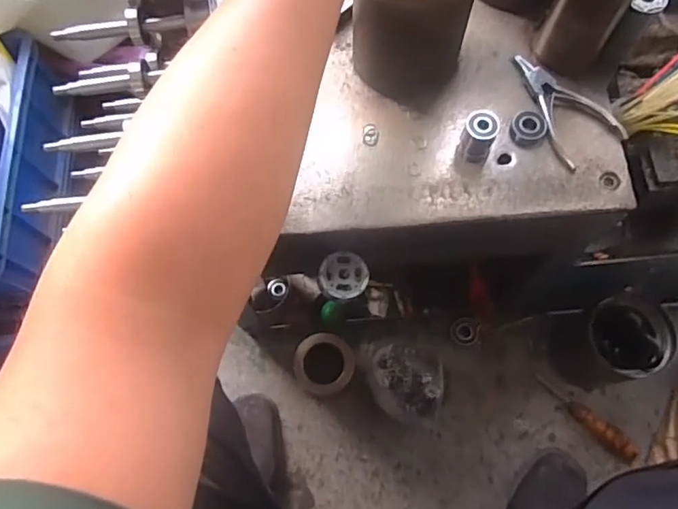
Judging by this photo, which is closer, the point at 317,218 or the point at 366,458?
the point at 317,218

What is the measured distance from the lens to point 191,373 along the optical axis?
24.0cm

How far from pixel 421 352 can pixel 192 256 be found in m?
0.728

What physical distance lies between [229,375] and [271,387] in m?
0.076

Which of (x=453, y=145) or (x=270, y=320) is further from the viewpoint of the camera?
(x=270, y=320)

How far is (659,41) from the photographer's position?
72.2 cm

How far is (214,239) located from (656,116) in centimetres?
60.0

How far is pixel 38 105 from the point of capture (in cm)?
80.4

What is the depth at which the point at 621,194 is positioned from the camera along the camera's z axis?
1.758 ft

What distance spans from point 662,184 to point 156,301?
0.620m

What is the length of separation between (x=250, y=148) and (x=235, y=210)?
1.22 inches

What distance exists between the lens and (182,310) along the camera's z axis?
0.233m

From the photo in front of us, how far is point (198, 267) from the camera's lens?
238 millimetres

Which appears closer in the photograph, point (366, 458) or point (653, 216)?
point (653, 216)

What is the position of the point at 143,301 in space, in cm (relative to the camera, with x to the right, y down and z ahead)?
(-8.0, 1.9, 21.9)

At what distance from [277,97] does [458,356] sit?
716mm

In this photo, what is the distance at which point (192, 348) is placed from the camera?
239 mm

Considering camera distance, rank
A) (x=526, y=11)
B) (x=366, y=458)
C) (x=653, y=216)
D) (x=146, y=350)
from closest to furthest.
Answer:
(x=146, y=350) → (x=526, y=11) → (x=653, y=216) → (x=366, y=458)

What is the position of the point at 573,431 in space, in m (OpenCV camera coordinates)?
(0.373, 0.282, 0.872)

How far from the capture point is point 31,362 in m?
0.213

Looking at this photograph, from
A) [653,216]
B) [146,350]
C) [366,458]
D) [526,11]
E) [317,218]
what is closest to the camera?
[146,350]

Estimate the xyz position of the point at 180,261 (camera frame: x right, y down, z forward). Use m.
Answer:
(-0.068, 0.003, 0.230)

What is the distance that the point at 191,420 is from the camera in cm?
24.0
